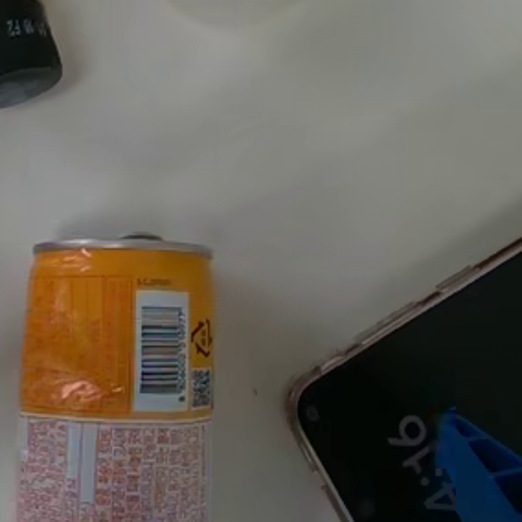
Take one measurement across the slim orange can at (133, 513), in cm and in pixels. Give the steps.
Real size ≈ 4.9 cm
Opposite edges: (18, 511), (207, 515)
Apparent size = √((207 - 18)² + (515 - 511)²) = 189 px
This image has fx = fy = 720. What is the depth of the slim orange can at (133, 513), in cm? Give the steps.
Distance = focal length × real size / apparent size = 720 × 4.9 / 189 = 18.7 cm
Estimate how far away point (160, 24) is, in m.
0.249
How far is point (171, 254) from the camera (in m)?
0.188
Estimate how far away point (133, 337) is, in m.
0.181
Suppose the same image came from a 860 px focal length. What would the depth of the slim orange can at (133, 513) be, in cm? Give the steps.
Distance = focal length × real size / apparent size = 860 × 4.9 / 189 = 22.3 cm
